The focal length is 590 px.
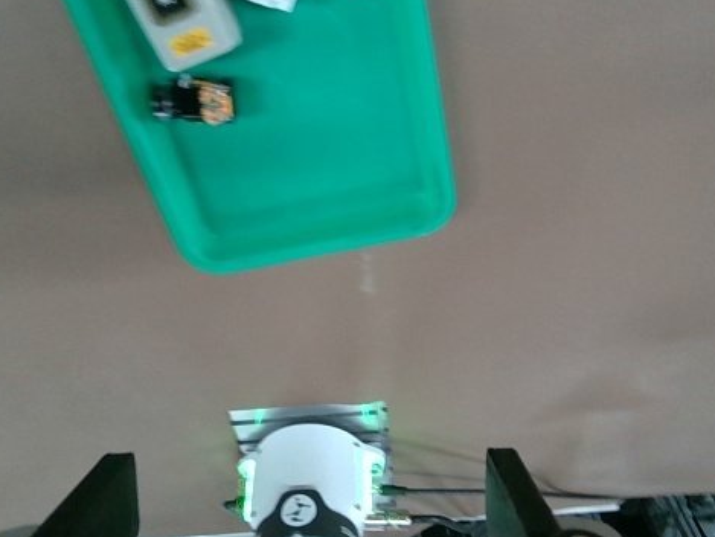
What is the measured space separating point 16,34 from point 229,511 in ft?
2.21

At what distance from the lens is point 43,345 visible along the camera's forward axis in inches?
26.22

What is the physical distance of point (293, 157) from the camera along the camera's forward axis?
534 millimetres

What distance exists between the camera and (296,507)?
0.67 metres

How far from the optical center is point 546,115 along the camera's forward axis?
0.52m

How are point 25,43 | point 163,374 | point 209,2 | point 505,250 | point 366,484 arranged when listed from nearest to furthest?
point 209,2 < point 25,43 < point 505,250 < point 163,374 < point 366,484

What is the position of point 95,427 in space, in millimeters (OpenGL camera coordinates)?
(-331, -200, -751)

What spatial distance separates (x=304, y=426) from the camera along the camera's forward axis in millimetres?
741

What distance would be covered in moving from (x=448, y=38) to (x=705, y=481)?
28.84 inches

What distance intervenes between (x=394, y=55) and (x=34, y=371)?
546mm

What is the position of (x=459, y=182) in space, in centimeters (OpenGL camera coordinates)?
(9.6, 8.2, -55.4)

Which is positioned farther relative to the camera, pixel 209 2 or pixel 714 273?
pixel 714 273

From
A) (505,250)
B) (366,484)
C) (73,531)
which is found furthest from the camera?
(366,484)

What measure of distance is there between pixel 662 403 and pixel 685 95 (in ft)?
1.33

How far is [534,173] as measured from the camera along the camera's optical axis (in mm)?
550

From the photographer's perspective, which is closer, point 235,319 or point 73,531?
point 73,531

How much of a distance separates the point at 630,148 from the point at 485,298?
0.21 metres

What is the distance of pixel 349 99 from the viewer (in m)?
0.50

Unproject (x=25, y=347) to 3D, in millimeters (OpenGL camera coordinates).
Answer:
(-376, -88, -667)

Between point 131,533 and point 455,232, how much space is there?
0.47 m

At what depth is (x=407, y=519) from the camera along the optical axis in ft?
2.80

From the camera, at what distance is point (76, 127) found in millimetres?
513

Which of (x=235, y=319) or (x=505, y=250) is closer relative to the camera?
(x=505, y=250)
